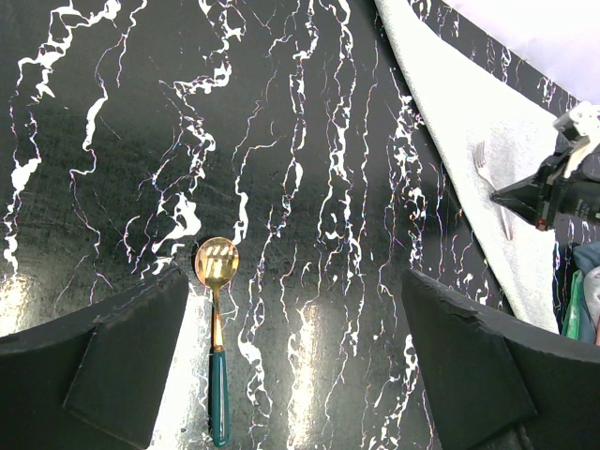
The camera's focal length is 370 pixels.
Work out how far the spoon @ 217,310 is from the camera's viewpoint. A rough figure will do.
=> It's about 34 cm away.
closer to camera: the spot at pixel 326,200 or the spot at pixel 574,284?
=> Going with the spot at pixel 326,200.
Let me know the depth of the spot at pixel 173,333. A rough figure will do.
=> Depth: 13 cm.
Estimate the camera's range to the spot at pixel 373,328. A rough figure will do.
=> 43 cm.
Depth check: is the spot at pixel 52,44 in front of the spot at pixel 261,89 from the camera's point of view? (yes/no)
=> yes
Measure the straight-line distance from the spoon @ 217,310 to the spot at pixel 574,284. A rough figure will do.
=> About 65 cm, straight-line.
the camera and the spot at pixel 274,251 less than 20 cm apart? (yes/no)
=> no
Between the spot at pixel 52,44 and the spot at pixel 173,333, how far is it? A rough figure will do.
=> 29 cm
